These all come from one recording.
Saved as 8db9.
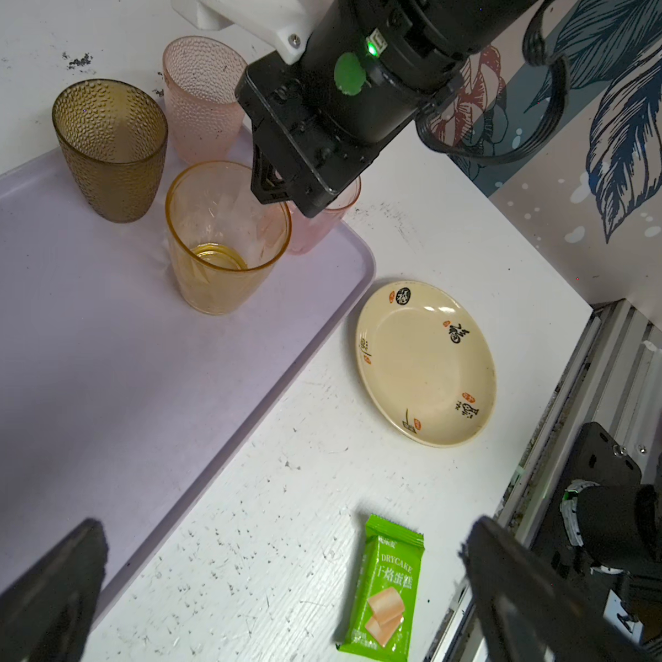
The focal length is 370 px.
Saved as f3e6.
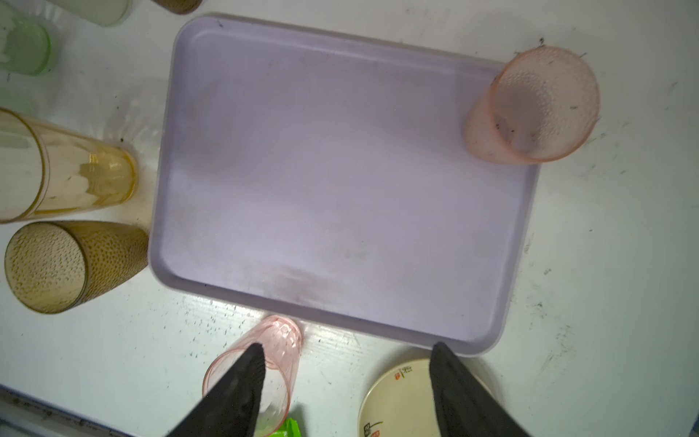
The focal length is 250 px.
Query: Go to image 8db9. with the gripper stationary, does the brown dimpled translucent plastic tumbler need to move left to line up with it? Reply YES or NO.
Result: NO
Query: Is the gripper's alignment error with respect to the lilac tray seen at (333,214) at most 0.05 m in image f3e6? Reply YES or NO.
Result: YES
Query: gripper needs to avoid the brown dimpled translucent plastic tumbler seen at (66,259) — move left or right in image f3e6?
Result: right
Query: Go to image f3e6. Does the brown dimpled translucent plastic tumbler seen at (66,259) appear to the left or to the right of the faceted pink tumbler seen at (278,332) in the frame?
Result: left
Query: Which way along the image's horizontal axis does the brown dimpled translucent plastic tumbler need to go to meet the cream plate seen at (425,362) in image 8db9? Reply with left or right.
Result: right
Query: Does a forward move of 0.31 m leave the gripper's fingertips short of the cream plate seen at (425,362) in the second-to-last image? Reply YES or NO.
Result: NO
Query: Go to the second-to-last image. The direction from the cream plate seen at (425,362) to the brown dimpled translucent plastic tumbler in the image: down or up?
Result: up
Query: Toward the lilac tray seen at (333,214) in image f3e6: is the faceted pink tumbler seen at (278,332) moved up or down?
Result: up
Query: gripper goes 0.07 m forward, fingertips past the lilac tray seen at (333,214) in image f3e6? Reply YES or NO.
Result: NO
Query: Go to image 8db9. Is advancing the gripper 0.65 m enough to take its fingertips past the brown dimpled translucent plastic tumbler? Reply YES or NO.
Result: YES
